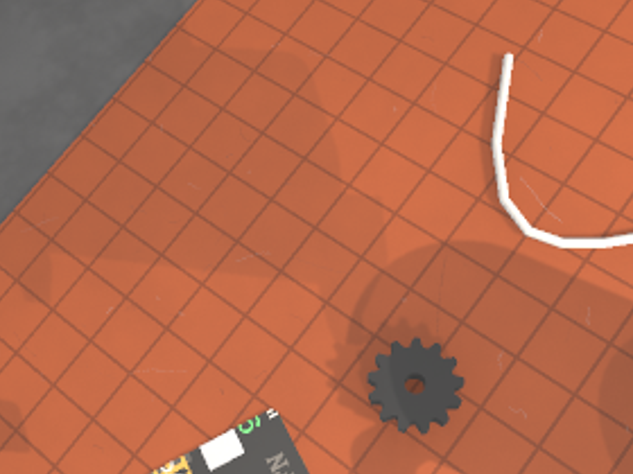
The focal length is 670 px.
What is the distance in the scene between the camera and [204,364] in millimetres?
243

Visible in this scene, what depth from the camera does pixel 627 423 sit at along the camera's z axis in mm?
223

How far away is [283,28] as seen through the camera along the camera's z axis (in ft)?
0.990

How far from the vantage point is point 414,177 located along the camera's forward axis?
267mm

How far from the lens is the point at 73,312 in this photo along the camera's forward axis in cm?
25.6

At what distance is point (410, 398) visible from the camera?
0.223 metres

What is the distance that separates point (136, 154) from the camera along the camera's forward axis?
28.3 centimetres

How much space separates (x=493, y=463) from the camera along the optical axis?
0.221 metres
